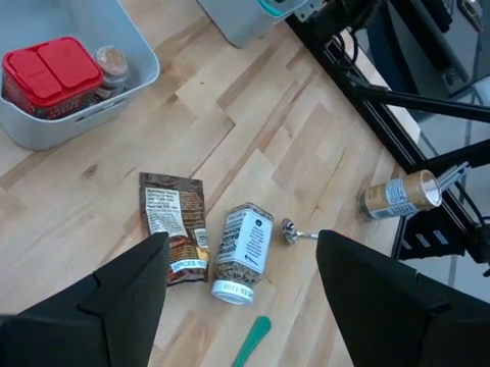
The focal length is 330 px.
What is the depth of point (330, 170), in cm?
55.5
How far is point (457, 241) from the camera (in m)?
0.738
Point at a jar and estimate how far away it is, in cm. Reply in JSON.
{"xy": [240, 263], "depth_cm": 34.8}
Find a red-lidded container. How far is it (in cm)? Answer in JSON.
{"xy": [52, 71], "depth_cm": 25.2}
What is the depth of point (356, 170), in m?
0.598
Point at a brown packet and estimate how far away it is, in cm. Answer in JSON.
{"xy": [173, 205], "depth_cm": 36.8}
